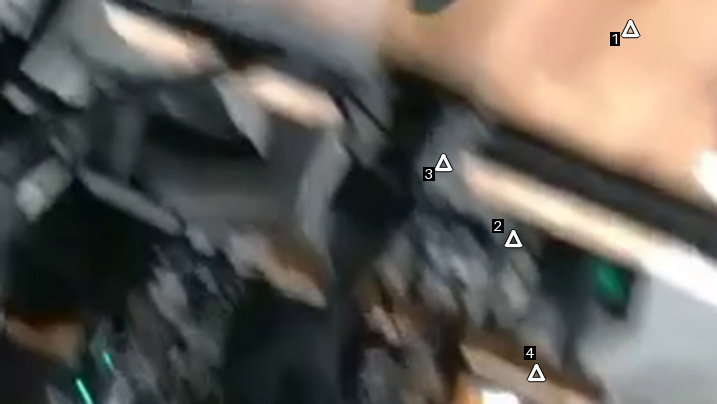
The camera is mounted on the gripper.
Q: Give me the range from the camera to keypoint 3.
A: 0.81 metres
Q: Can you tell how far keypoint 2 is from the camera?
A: 2.69 metres
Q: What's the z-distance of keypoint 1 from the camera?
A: 0.56 metres
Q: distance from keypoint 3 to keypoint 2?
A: 1.93 metres
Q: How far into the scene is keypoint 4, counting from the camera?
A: 1.69 metres
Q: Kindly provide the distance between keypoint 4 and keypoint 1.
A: 1.23 metres
